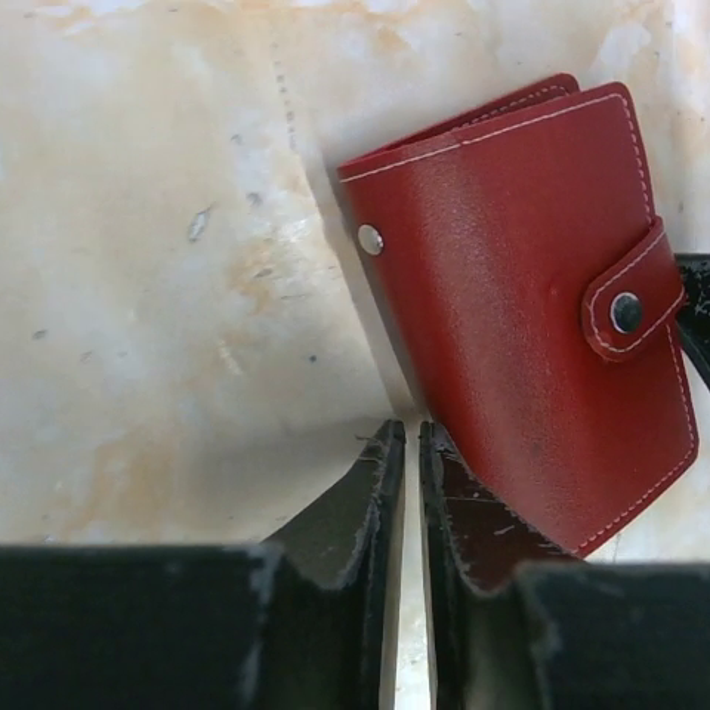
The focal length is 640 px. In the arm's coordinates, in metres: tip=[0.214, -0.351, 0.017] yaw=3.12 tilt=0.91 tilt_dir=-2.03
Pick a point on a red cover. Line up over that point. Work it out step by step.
Red cover: pixel (502, 200)
Spot straight below the gripper: (398, 433)
Offset right in the picture: about 0.012 m
Offset up in the picture: about 0.053 m
Picture right, in the arm's axes = (cos(yaw), sin(yaw)) = (cos(3.12), sin(3.12)) = (-1.000, 0.022)
Picture up, in the arm's axes = (-sin(yaw), cos(yaw)) = (-0.022, -1.000)
Move = offset right * picture right + offset up * picture up = 0.012 * (-1.000, 0.022) + 0.053 * (-0.022, -1.000) = (-0.013, -0.053) m
Target = tip + move = (0.214, -0.351) + (-0.013, -0.053) = (0.201, -0.404) m
Length of the move = sqrt((-0.013)^2 + (-0.053)^2) = 0.055 m
Lined up before moving (within 0.02 m)? 0.055 >= 0.02, so no
